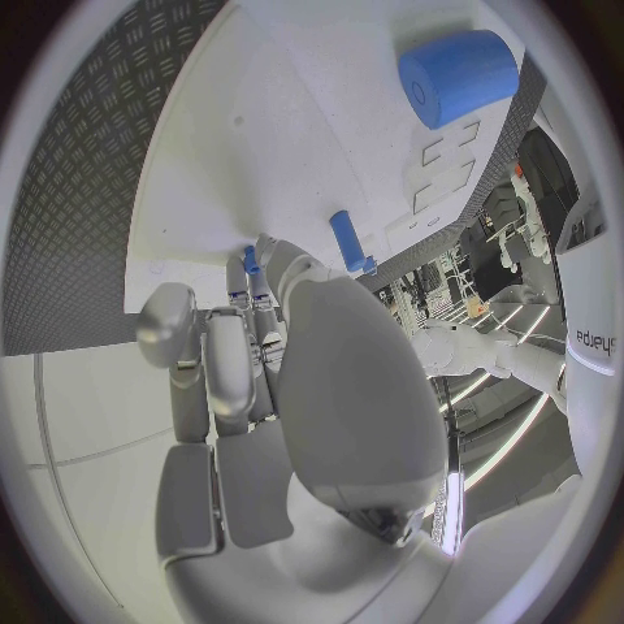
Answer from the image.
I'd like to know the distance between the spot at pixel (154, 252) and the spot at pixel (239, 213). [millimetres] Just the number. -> 66
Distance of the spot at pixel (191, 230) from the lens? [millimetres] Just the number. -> 92
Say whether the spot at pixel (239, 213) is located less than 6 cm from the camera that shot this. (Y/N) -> N
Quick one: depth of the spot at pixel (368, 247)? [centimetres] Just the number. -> 24.1
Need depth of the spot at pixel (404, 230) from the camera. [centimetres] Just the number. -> 22.6
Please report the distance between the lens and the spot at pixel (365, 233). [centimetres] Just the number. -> 20.0
